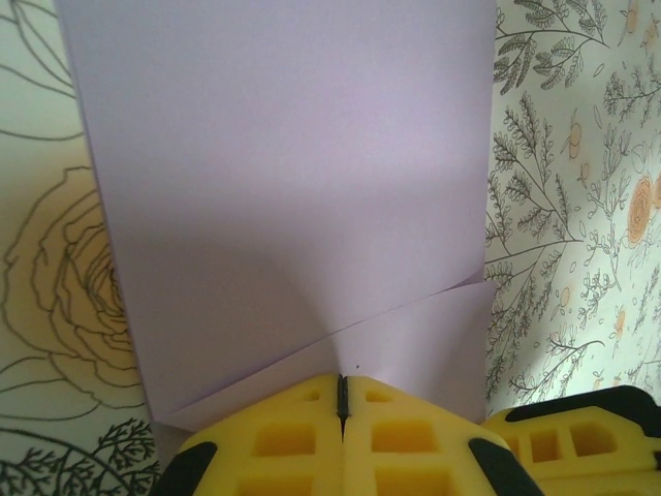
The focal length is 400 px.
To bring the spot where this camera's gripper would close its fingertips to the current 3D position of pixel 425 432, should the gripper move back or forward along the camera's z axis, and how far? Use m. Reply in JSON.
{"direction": "back", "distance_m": 0.024}

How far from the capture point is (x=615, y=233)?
205 millimetres

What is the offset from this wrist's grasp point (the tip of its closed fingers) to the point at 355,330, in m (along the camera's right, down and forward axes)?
(0.003, -0.015, 0.004)

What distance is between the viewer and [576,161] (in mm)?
162

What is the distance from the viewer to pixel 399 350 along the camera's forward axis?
10.9 cm

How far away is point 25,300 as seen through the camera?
2.17 inches

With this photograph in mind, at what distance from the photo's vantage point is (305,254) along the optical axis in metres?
0.08

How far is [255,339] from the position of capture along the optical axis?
8.0 centimetres

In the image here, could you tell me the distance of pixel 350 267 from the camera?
93 mm

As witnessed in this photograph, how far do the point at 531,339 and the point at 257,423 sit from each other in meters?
0.13

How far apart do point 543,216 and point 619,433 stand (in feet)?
0.25

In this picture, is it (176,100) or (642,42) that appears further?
(642,42)

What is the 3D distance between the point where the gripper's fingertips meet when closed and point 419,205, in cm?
5.1

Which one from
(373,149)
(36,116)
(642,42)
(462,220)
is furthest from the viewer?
(642,42)

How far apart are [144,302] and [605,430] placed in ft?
0.39

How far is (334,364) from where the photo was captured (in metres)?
0.10

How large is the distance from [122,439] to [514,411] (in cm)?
11.0

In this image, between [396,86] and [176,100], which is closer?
[176,100]

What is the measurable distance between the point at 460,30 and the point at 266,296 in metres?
0.08

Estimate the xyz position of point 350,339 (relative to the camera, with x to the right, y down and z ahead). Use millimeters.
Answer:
(4, 22, 97)

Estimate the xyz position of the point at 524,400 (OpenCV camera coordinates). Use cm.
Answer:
(8.0, 6.4, 16.8)

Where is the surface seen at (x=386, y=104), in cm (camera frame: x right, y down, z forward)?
(1.2, -3.3, 9.2)

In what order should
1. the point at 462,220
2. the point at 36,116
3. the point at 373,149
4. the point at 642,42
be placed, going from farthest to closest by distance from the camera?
the point at 642,42 > the point at 462,220 > the point at 373,149 > the point at 36,116

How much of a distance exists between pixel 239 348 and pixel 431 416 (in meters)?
0.04

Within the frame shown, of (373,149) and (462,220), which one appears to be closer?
(373,149)

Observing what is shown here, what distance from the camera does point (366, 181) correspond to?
92 millimetres

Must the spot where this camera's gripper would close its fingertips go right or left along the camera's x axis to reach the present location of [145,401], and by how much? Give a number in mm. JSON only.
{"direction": "left", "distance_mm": 34}
